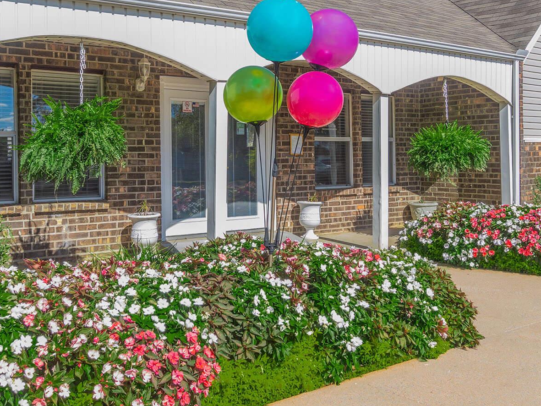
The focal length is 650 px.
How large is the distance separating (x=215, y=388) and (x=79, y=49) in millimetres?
5710

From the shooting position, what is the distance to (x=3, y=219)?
25.1 ft

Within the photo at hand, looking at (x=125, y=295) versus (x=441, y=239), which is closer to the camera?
(x=125, y=295)

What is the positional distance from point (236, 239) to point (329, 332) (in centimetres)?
150

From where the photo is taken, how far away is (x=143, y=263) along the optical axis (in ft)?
15.5

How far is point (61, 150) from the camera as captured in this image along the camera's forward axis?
6507mm

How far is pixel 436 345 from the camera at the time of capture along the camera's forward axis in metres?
5.05

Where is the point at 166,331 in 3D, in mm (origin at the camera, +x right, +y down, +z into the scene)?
(-621, 763, 3858)

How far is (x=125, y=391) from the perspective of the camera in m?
3.47

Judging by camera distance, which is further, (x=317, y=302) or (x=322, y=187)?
(x=322, y=187)

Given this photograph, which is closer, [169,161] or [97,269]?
[97,269]

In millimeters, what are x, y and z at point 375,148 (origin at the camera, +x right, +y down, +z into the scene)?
(1465, -764, 9081)

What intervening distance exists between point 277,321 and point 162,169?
204 inches

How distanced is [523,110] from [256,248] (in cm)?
772

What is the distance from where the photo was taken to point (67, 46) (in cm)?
812

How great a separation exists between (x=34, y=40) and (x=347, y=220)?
6244 mm

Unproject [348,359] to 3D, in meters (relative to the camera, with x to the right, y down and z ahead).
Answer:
(0.54, 1.09, 4.57)

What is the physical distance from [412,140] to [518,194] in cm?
204

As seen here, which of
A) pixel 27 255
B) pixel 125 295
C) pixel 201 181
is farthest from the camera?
pixel 201 181

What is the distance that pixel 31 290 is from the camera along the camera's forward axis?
3855 millimetres

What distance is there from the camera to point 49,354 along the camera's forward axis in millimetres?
3405

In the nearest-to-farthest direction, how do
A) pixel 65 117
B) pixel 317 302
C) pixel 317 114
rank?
pixel 317 302 < pixel 317 114 < pixel 65 117

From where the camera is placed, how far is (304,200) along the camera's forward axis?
34.9 feet
